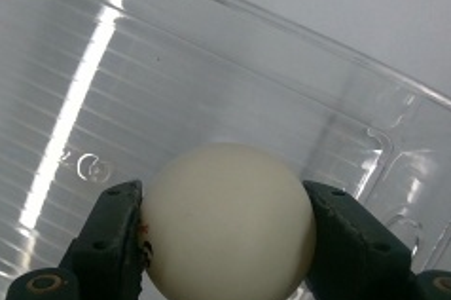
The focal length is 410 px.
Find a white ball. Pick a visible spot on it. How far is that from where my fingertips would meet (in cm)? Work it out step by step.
Where the fingertips would meet: pixel (220, 215), depth: about 11.4 cm
White ball: pixel (228, 230), depth: about 7.3 cm
Ahead = object depth - fingertip depth = 7.3 - 11.4 = -4.1 cm
Right of the fingertips: about -0.2 cm
Down from the fingertips: about 0.0 cm
Total distance = sqrt(ahead^2 + right^2 + down^2) = sqrt((-4.1)^2 + (-0.2)^2 + 0.0^2) = 4.1 cm
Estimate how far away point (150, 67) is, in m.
0.205
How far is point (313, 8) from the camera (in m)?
0.196
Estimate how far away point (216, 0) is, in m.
0.199
